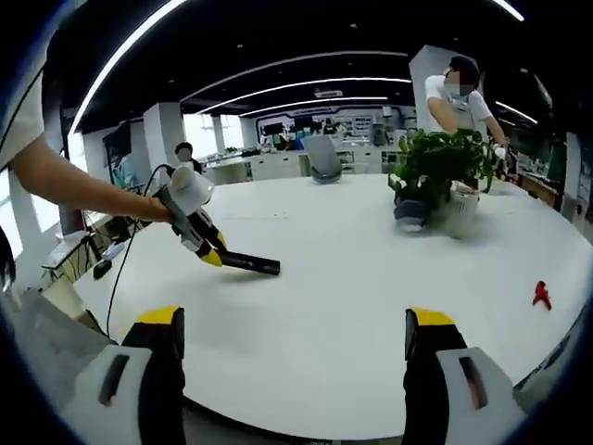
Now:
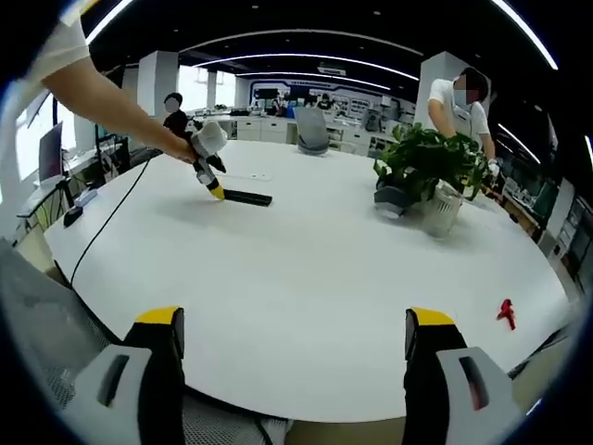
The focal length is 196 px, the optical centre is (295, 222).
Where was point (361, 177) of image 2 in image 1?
[378, 196]
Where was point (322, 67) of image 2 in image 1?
[319, 92]
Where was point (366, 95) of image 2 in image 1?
[367, 111]
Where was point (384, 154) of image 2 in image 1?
[395, 168]
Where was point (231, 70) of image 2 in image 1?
[233, 112]
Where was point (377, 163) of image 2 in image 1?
[391, 179]
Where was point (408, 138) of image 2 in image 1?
[414, 148]
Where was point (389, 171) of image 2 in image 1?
[404, 185]
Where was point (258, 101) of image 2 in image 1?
[266, 138]
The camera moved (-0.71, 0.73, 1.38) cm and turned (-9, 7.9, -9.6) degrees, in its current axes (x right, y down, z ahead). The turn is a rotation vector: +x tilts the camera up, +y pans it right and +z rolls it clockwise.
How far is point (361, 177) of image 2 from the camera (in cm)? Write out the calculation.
Same point in image 1: (378, 196)
Lens distortion: too large to triangulate
Depth by eye ≈ 74.5 cm
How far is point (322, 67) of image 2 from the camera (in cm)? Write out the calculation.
Same point in image 1: (319, 92)
Lens distortion: too large to triangulate
Depth by eye ≈ 412.3 cm
